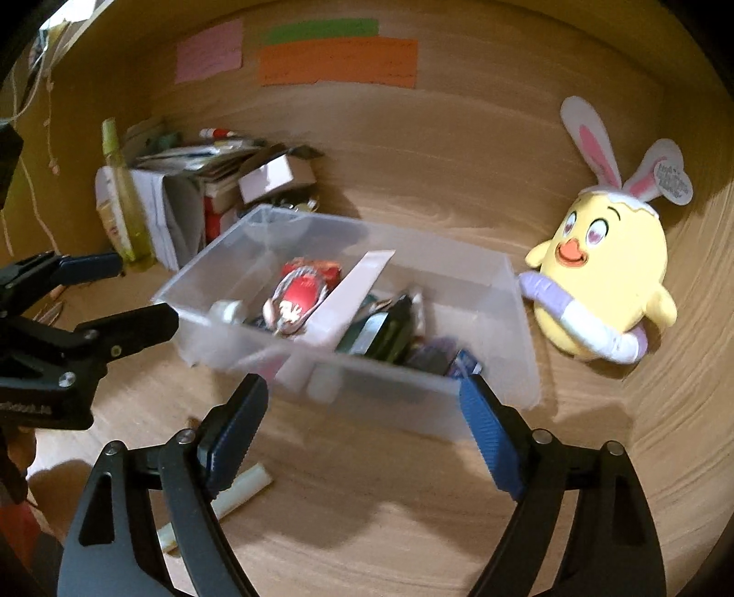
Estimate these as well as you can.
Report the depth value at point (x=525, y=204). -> Looks like 29.0 centimetres.
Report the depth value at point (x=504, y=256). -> Looks like 24.2 centimetres.
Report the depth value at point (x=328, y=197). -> Looks like 36.6 centimetres.
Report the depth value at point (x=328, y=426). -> Looks like 18.9 centimetres.
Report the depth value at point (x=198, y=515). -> Looks like 4.1 centimetres.
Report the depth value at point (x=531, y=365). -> Looks like 14.7 centimetres.
